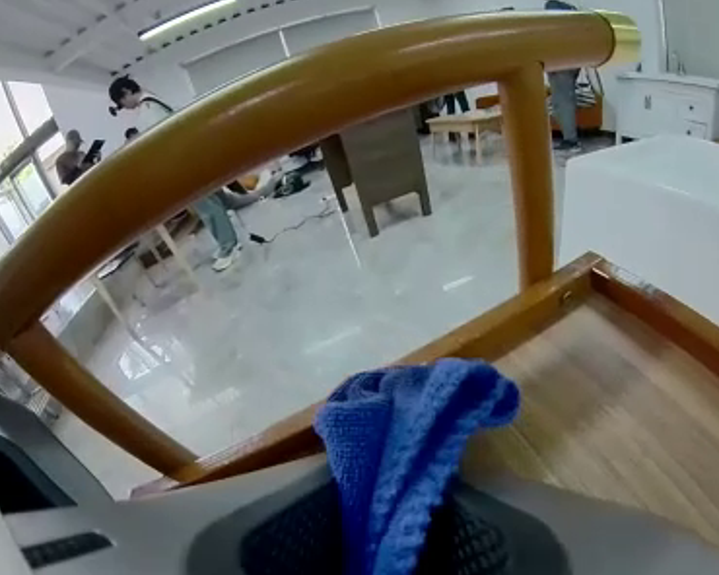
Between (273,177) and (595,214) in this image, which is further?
(273,177)

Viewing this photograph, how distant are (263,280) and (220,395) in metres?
0.924

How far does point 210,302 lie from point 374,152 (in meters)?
1.481

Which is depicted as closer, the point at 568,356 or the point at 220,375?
the point at 568,356

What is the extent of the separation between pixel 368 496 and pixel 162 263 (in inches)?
140.89

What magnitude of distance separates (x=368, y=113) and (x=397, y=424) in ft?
0.322

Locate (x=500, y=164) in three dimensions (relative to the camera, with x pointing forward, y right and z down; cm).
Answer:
(249.2, 129.5, -117.6)

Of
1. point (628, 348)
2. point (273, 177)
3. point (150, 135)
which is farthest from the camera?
point (273, 177)

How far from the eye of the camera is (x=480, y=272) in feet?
4.286

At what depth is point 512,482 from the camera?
0.065 m

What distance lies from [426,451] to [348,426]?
2.5 cm

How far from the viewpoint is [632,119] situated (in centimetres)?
197.1

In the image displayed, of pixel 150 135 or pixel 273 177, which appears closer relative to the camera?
pixel 150 135

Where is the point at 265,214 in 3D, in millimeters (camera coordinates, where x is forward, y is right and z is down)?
(3384, -1107, -859)

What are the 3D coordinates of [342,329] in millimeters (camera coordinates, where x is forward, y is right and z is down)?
(1302, -75, 186)

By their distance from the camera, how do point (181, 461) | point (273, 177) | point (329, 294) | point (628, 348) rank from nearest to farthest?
point (628, 348) → point (181, 461) → point (329, 294) → point (273, 177)

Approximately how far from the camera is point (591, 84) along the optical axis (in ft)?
7.965

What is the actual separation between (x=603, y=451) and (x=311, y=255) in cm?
202.4

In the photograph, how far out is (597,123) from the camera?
2561 millimetres

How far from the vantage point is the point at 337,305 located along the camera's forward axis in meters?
1.463

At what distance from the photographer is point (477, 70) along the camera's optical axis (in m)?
0.087

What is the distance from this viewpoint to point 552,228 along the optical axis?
0.429 feet

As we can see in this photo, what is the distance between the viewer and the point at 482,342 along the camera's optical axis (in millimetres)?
131
